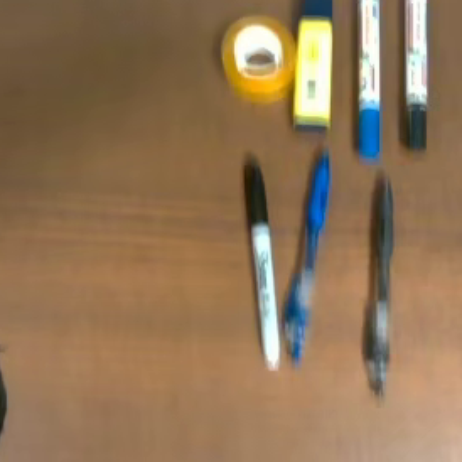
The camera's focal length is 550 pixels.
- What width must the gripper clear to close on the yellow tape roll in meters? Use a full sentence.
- To grasp the yellow tape roll, the gripper must open about 0.053 meters.
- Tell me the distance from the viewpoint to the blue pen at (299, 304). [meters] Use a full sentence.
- The camera's distance to the blue pen at (299, 304) comes out to 0.358 meters.
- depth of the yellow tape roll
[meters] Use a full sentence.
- The camera is separated from the yellow tape roll by 0.410 meters.
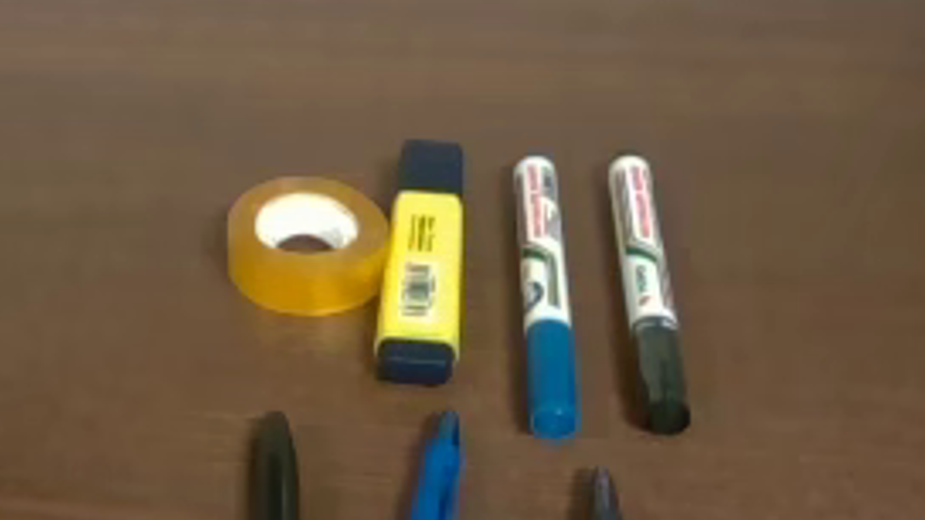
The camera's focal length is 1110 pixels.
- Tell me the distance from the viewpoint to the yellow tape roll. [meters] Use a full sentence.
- The camera's distance to the yellow tape roll comes out to 0.366 meters.
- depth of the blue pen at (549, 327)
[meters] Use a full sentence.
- The camera is separated from the blue pen at (549, 327) by 0.348 meters.
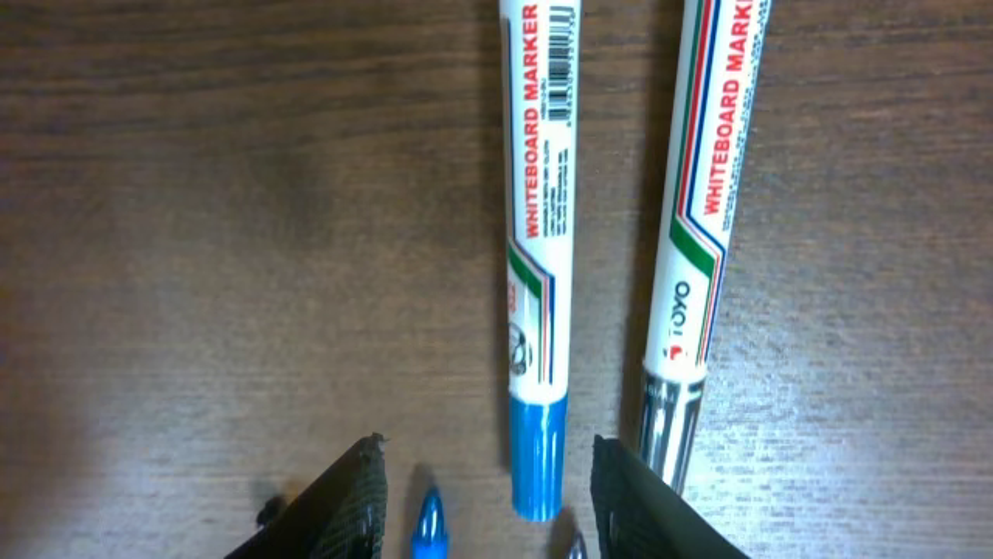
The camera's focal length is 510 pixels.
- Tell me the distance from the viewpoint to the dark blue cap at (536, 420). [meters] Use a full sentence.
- The camera's distance to the dark blue cap at (536, 420) comes out to 0.127 meters.
